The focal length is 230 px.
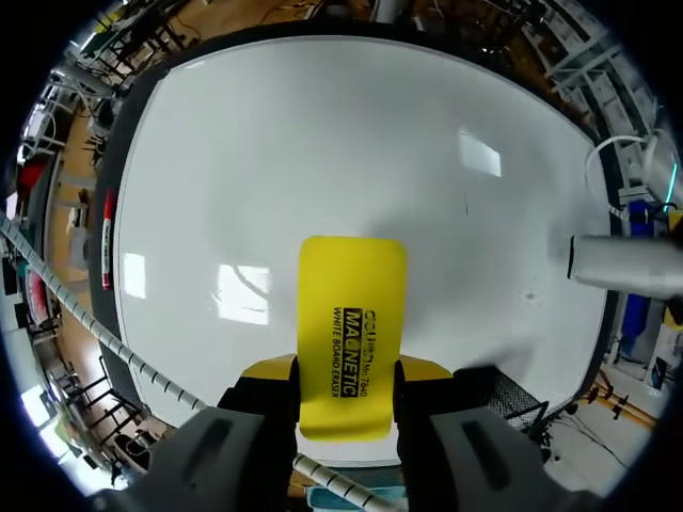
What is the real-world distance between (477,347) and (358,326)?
0.643ft

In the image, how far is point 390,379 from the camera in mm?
90

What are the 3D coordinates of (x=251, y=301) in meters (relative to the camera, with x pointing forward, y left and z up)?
(0.199, 0.091, -0.038)

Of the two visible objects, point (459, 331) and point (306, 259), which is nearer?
point (306, 259)

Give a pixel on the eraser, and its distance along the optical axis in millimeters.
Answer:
[352, 332], 91 millimeters

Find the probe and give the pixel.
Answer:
[624,268]

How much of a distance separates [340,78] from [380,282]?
0.771ft

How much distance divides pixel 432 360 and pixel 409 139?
0.745 ft

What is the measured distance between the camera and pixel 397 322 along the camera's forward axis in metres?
0.093

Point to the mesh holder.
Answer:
(512,396)

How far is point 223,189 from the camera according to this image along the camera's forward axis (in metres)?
0.193

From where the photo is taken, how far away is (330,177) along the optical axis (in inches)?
7.71

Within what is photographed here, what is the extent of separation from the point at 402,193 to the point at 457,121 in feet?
0.392

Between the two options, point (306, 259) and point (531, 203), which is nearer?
point (306, 259)

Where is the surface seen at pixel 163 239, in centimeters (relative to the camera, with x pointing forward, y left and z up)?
(19.2, 20.8, 2.4)

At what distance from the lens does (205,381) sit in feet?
0.660

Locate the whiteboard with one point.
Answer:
(321, 140)

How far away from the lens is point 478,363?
20.9 centimetres

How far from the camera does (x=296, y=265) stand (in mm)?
199

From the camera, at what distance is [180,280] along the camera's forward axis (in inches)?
7.68

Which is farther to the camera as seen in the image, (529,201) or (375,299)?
(529,201)
